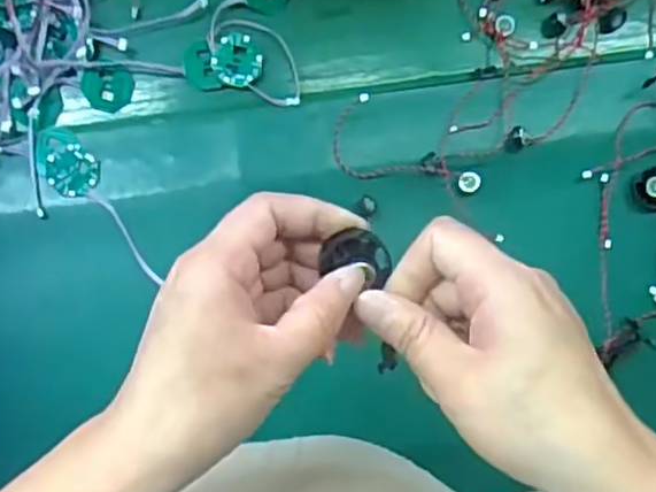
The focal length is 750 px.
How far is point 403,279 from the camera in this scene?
0.982 ft

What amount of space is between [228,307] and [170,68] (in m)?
0.325

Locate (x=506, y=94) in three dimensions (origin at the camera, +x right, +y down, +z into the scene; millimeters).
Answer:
(126, -106, 548)

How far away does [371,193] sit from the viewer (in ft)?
1.748

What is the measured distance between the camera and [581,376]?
0.838ft

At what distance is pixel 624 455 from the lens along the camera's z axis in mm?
249

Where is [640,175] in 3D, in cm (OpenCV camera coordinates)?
(22.1, -4.9, 54.4)

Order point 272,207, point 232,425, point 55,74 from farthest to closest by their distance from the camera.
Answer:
1. point 55,74
2. point 272,207
3. point 232,425

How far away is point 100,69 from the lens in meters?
0.537

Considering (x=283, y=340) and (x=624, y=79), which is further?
(x=624, y=79)

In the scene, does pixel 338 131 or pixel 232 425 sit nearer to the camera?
pixel 232 425

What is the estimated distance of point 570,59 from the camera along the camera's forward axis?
1.811 feet

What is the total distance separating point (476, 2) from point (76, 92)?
291mm

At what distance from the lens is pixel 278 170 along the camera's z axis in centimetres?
54.0

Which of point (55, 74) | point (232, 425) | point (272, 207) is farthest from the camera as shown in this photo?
point (55, 74)

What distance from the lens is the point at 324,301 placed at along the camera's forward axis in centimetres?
28.1

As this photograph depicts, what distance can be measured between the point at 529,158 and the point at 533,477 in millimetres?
331

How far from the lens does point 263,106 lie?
54.3 centimetres

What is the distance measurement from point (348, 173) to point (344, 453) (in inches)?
8.73

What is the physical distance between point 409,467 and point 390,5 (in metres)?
0.335

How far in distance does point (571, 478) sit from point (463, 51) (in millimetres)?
377

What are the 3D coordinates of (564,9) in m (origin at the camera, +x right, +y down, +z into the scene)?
(0.170, -0.168, 0.562)

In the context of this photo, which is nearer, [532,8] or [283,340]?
[283,340]
